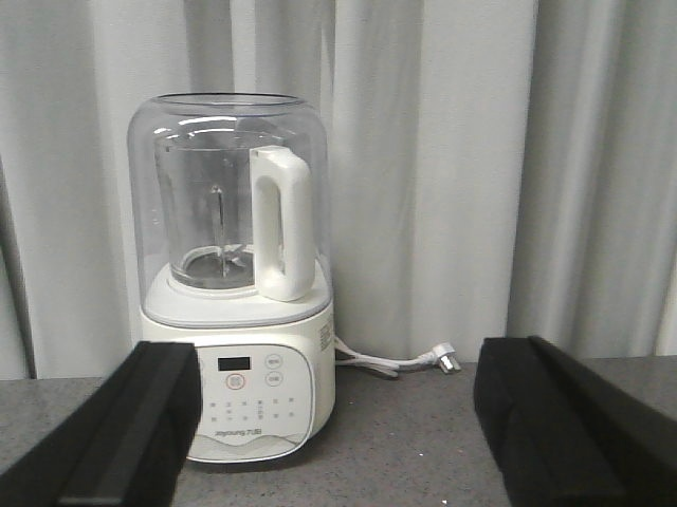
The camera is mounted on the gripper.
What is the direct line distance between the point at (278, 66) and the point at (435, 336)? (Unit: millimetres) They're about 413 millimetres apart.
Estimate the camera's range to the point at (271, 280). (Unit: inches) 21 inches.
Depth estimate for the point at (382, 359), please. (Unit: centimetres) Maybe 70 centimetres.
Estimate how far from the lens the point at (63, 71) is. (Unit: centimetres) Its depth is about 59 centimetres.
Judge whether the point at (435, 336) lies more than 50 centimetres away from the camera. Yes
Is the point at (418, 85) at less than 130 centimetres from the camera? Yes
